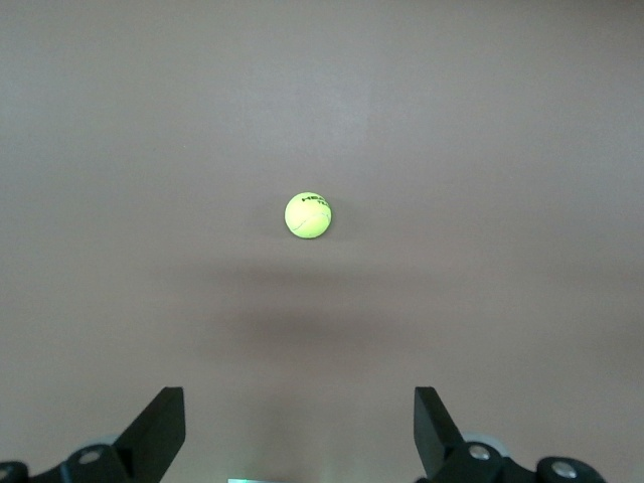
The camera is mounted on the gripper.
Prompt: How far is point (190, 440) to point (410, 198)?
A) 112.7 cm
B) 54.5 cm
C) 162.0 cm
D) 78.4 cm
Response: B

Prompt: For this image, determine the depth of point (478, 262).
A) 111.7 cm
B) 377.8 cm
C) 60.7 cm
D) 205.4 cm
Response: C

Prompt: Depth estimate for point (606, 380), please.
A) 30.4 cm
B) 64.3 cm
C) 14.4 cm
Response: B

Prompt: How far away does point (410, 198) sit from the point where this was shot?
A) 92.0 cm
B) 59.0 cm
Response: B

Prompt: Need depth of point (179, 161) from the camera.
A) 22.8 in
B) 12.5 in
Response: A

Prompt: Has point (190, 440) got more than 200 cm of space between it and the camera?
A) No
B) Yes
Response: A

